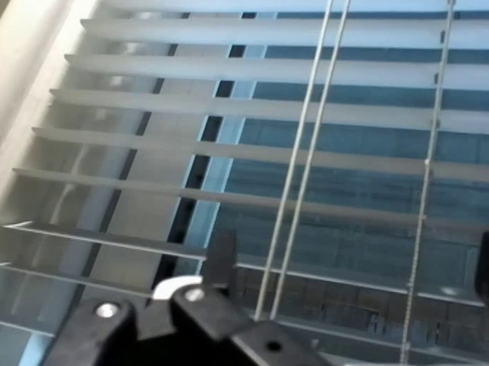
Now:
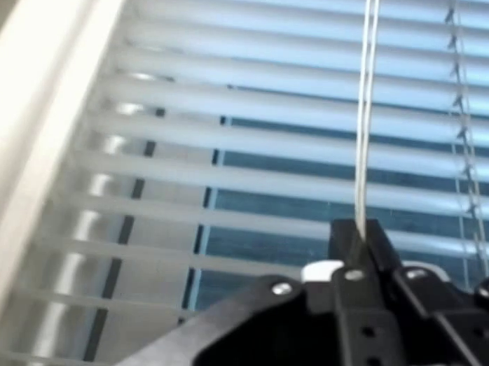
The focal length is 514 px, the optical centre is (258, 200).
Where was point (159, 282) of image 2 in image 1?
[167, 167]
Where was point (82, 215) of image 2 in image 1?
[93, 115]
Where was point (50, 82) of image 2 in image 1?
out of view
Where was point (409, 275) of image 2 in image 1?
on the gripper
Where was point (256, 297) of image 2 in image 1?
on the gripper
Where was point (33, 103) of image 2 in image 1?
[47, 18]
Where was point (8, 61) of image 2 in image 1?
out of view
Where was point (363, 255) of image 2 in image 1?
on the gripper
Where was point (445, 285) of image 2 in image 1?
on the gripper
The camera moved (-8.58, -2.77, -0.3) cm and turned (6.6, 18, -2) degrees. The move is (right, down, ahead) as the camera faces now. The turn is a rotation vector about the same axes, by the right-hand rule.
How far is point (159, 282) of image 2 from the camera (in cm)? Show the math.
Match in image 1: (167, 167)
Lens distortion: small
With the camera's turn undone = (167, 167) rotated by (-6.6, -18, 2) degrees = (-15, 220)
Parallax in x = -15 - 159 = -174 px
Pixels from centre = -15 - 258 = -273 px
Depth = (focal length * move right - pixels from centre * move ahead) / parallax = (514 * (-8.58) - (-273) * (-0.3)) / (-174) = (-4410.12 - 81.9) / (-174) = -4492.02 / (-174) = 25.8 cm
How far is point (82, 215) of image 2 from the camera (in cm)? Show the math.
Match in image 1: (93, 115)
Lens distortion: small
With the camera's turn undone = (93, 115) rotated by (-6.6, -18, 2) degrees = (-106, 156)
Parallax in x = -106 - 82 = -188 px
Pixels from centre = -106 - 258 = -364 px
Depth = (focal length * move right - pixels from centre * move ahead) / parallax = (514 * (-8.58) - (-364) * (-0.3)) / (-188) = (-4410.12 - 109.2) / (-188) = -4519.32 / (-188) = 24.0 cm
